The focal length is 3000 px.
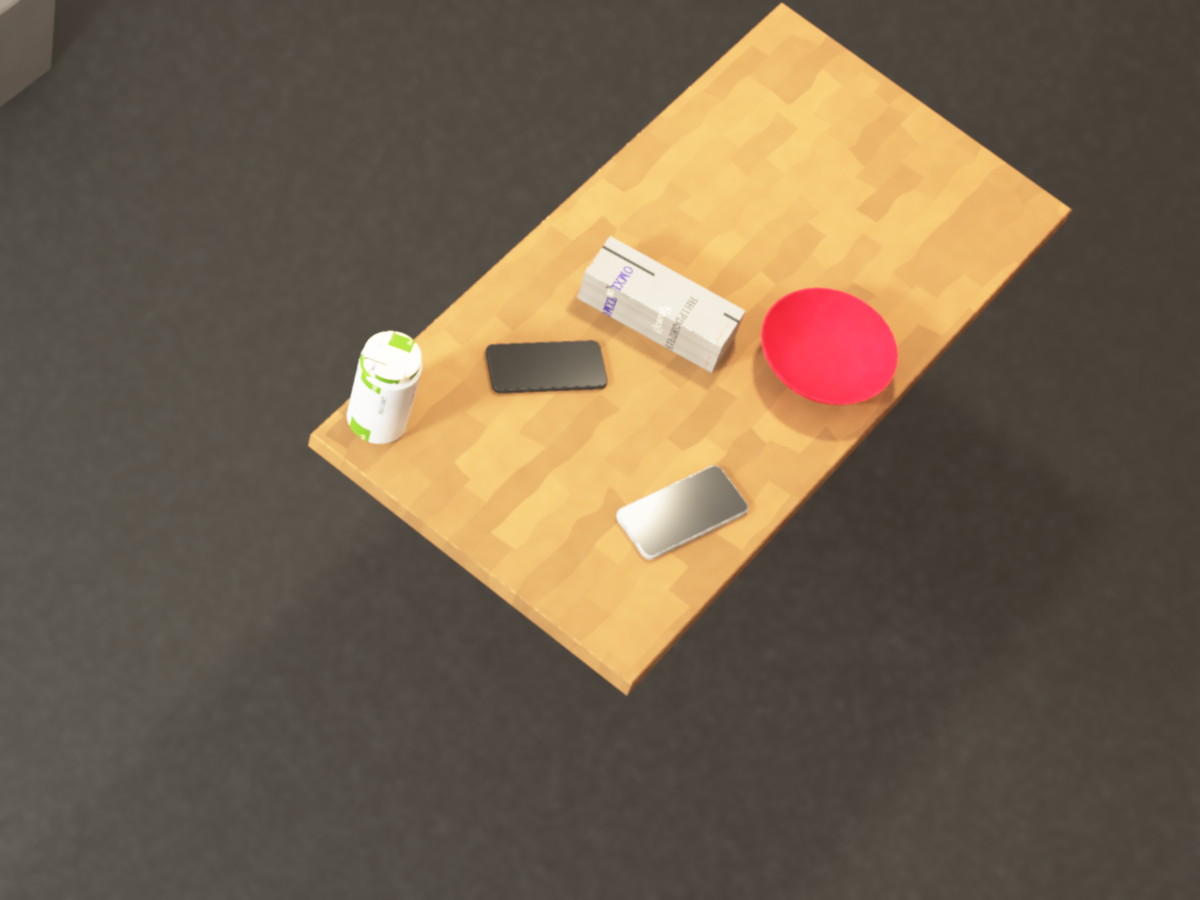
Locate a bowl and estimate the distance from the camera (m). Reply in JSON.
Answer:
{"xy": [829, 346], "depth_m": 3.877}

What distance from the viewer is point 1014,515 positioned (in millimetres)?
4588

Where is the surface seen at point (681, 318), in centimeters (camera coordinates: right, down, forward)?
(10.3, -16.6, 378.6)

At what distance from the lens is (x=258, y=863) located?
4033 millimetres

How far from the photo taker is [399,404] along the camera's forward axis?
11.791 ft

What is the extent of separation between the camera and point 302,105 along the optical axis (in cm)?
475.1

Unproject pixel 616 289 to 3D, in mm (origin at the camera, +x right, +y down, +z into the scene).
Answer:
(21, -203, 3792)

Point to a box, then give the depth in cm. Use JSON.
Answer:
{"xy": [660, 304], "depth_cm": 379.1}

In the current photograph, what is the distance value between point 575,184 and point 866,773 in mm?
1091

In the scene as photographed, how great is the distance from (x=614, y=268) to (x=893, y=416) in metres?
0.96

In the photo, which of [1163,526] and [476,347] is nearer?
[476,347]

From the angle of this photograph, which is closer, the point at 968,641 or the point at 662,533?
the point at 662,533

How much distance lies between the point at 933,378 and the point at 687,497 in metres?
1.10

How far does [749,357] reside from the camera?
384.7cm

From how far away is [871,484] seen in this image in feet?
14.99

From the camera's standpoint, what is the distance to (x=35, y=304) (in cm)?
444.9

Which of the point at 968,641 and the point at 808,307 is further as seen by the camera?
the point at 968,641

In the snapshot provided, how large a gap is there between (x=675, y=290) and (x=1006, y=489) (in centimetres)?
99.8

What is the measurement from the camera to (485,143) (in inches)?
188.24
